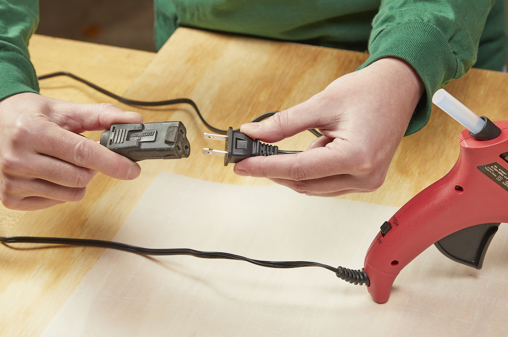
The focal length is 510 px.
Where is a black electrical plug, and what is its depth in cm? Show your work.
Position in the image: (241, 146)
Opposite edges: (202, 136), (299, 152)
Size in the image = √((299 − 202)² + (152 − 136)²) = 98 px
Actual size ≈ 7.1 cm
Distance from the camera = focal length × actual size ÷ size in the image = 510 × 7.1 ÷ 98 = 36.9 cm
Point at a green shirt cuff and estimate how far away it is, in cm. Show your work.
Position in the image: (419, 58)
Opposite edges: (400, 24), (429, 116)
Size in the image = √((429 − 400)² + (116 − 24)²) = 96 px
Actual size ≈ 7.7 cm
Distance from the camera = focal length × actual size ÷ size in the image = 510 × 7.7 ÷ 96 = 40.9 cm
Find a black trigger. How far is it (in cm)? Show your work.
Position in the image: (468, 244)
Opposite edges: (444, 253), (497, 231)
Size in the image = √((497 − 444)² + (253 − 231)²) = 57 px
Actual size ≈ 4.2 cm
Distance from the camera = focal length × actual size ÷ size in the image = 510 × 4.2 ÷ 57 = 37.6 cm
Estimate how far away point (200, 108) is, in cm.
52.5
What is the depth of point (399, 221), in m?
0.365
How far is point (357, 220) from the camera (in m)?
0.431
